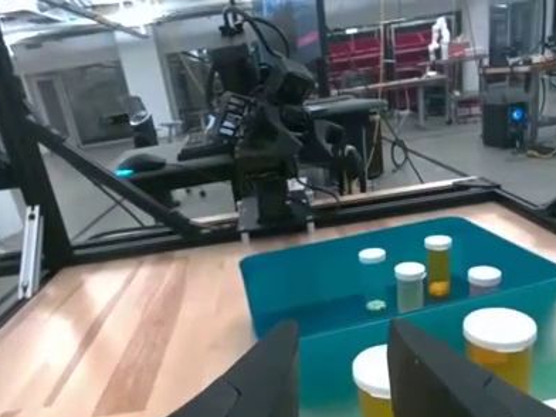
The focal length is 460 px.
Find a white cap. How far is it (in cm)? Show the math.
Position in the image: (498, 328)
Opposite edges: (464, 330), (536, 330)
Size in pixels = 536 - 464 = 72 px
Real size: about 4.4 cm
Distance from the camera = focal length * real size / size in pixels = 460 * 4.4 / 72 = 28.1 cm
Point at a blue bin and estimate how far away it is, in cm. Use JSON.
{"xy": [304, 278], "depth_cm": 50.3}
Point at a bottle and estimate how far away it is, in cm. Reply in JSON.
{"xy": [410, 270], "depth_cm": 41.4}
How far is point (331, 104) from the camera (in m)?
1.41
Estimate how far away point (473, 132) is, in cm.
460.0
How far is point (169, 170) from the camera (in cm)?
124.2
